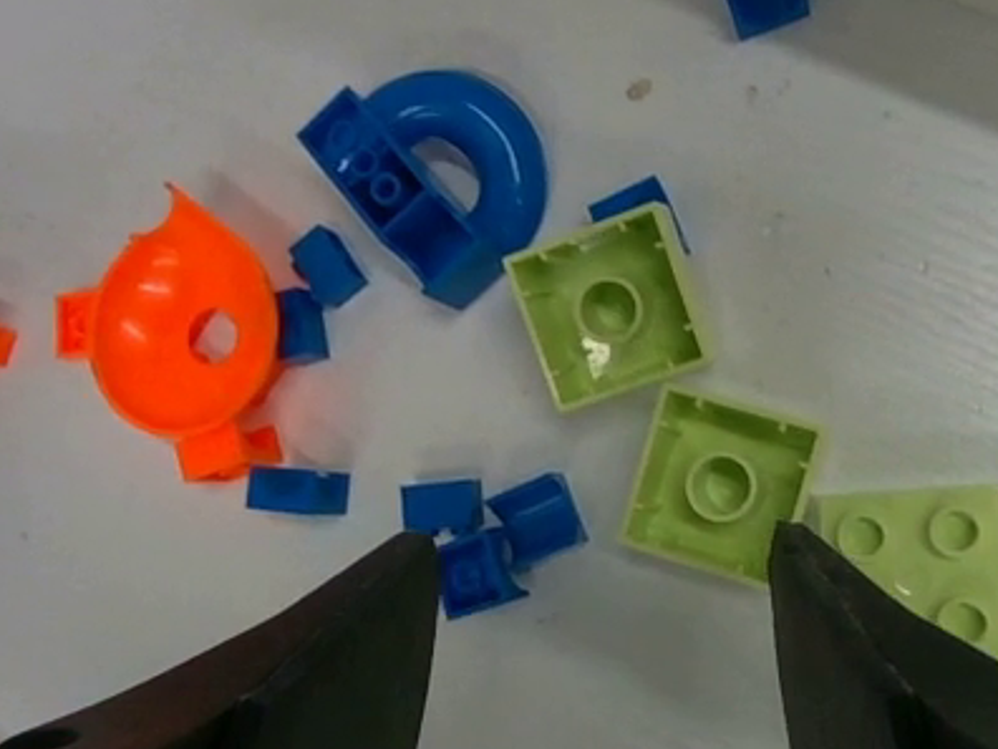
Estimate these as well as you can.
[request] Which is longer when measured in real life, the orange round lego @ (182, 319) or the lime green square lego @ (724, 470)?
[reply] The orange round lego
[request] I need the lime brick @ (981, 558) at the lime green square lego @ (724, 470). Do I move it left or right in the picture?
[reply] Left
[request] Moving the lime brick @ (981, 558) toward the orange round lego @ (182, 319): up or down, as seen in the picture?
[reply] Up
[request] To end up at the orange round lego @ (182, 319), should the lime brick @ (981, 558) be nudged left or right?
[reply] Left
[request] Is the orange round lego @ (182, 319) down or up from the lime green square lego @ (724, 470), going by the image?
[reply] Up
